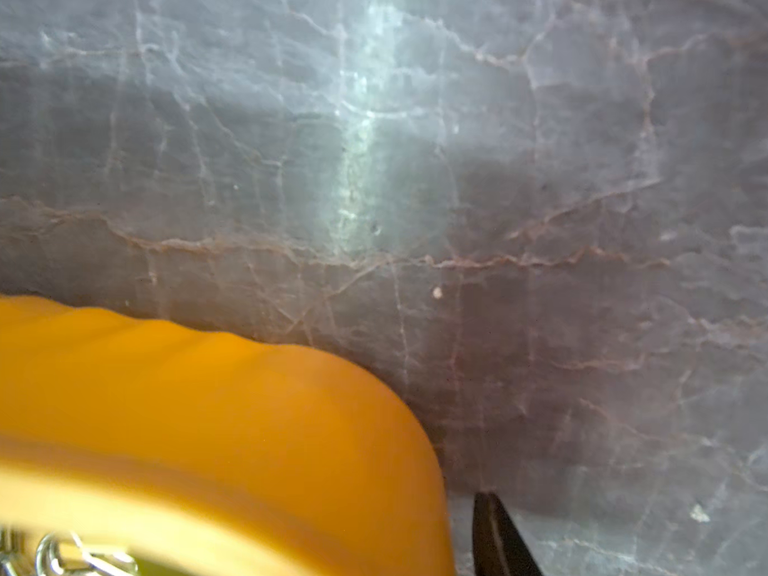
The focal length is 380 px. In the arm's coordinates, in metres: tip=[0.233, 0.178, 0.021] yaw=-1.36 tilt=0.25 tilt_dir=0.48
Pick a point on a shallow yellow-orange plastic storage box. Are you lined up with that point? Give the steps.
Shallow yellow-orange plastic storage box: pixel (334, 510)
Spot straight below the gripper: (427, 483)
Offset right in the image ≈ -0.014 m
Offset up in the image ≈ 0.025 m, after correcting for the viewing angle (in raw pixels, the point is below the landing spot)
Image right, in the arm's axes = (cos(yaw), sin(yaw)) = (cos(-1.36), sin(-1.36)) = (0.209, -0.978)
Image up, in the arm's axes = (-sin(yaw), cos(yaw)) = (0.978, 0.209)
Move = offset right · image right + offset up · image up = -0.014 · (0.209, -0.978) + 0.025 · (0.978, 0.209) = (0.022, 0.019) m
New position = tip + move = (0.233, 0.178) + (0.022, 0.019) = (0.255, 0.197) m
Distance to move = √(0.022² + 0.019²) = 0.029 m
Lined up (within 0.02 m)? 0.029 ≥ 0.02, so no
